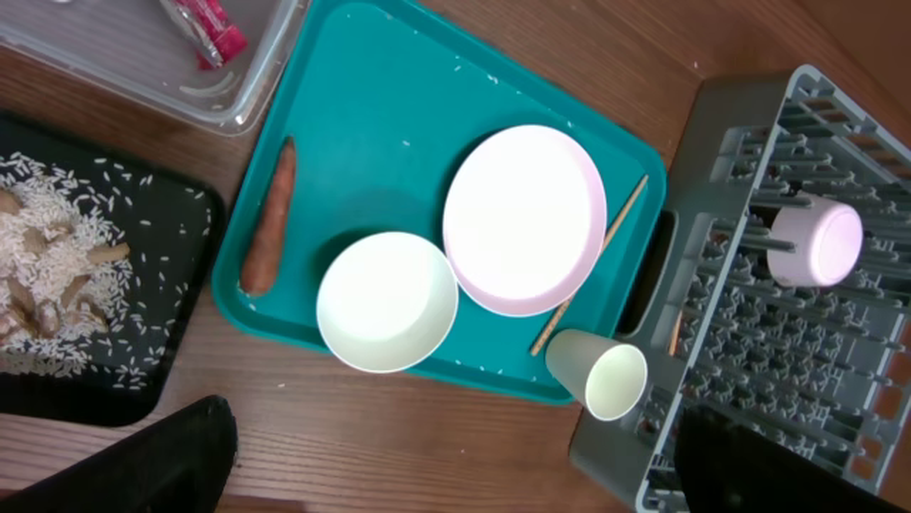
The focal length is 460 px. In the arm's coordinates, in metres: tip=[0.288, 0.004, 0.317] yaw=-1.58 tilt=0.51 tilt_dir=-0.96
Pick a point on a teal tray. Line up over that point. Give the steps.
Teal tray: pixel (400, 90)
Going straight down, the gripper lands at: (295, 236)
Gap right in the picture ≈ 0.092 m
Gap up in the picture ≈ 0.123 m
Picture right, in the arm's axes = (cos(yaw), sin(yaw)) = (cos(-1.58), sin(-1.58)) = (-0.009, -1.000)
Picture up, in the arm's axes = (-sin(yaw), cos(yaw)) = (1.000, -0.009)
Move = gap right × picture right + gap up × picture up = 0.092 × (-0.009, -1.000) + 0.123 × (1.000, -0.009) = (0.122, -0.093) m
New position = tip + move = (0.288, 0.004) + (0.122, -0.093) = (0.410, -0.089) m
Distance to move = √(0.122² + (-0.093)²) = 0.153 m
Lined up already (within 0.02 m)? 0.153 ≥ 0.02, so no
